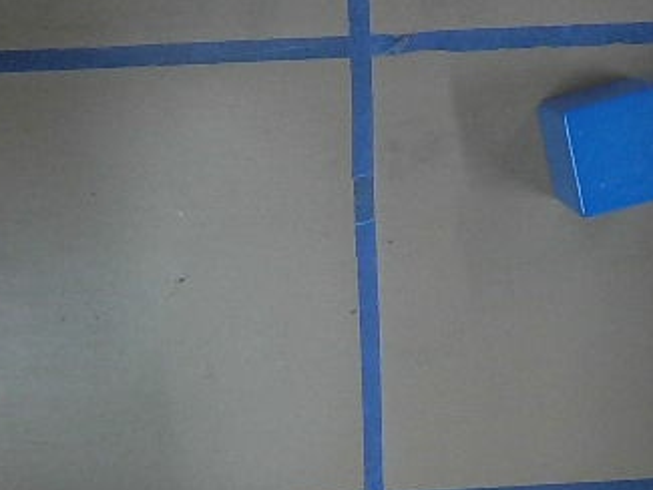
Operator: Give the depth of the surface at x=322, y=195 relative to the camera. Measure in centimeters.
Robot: 46.2 cm.
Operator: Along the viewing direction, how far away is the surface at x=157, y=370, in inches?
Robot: 19.0 in.
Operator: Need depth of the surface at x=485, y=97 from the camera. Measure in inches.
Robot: 17.8 in.
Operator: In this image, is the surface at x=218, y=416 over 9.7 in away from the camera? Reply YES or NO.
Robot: YES.
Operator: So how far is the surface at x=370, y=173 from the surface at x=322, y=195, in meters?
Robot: 0.026 m.
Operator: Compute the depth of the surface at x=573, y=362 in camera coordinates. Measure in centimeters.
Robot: 48.3 cm.
